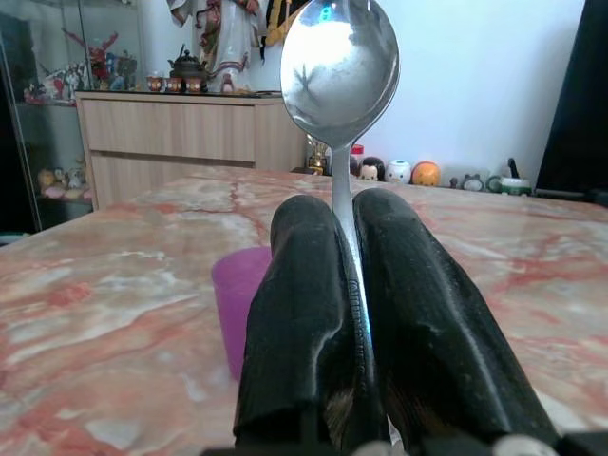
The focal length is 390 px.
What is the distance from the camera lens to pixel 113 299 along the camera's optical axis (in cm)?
36.3

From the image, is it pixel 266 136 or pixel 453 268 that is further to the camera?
pixel 266 136

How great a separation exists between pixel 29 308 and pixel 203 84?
0.955 meters

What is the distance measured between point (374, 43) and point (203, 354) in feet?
0.835

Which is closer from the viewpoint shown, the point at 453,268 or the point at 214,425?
the point at 453,268

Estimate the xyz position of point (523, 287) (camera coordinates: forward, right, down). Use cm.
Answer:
(42.3, 24.2, 6.7)

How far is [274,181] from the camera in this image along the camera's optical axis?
0.834 metres

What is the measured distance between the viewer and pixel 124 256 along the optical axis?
0.454m

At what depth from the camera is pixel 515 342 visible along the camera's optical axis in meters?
0.325

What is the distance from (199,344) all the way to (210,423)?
8.1 centimetres

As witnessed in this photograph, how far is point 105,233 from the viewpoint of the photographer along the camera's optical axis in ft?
1.704

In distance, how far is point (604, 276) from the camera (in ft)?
1.508

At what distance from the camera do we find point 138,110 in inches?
42.91

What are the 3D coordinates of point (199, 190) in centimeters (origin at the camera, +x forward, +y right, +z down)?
(75.3, -20.8, -7.1)

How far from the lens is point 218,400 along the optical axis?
0.251 metres

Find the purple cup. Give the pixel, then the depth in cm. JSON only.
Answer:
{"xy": [238, 303], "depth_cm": 22.5}

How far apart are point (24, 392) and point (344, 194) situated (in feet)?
0.889

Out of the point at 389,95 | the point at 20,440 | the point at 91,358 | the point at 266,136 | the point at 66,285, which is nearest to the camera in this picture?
the point at 389,95

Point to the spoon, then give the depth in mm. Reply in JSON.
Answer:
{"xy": [340, 71], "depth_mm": 115}
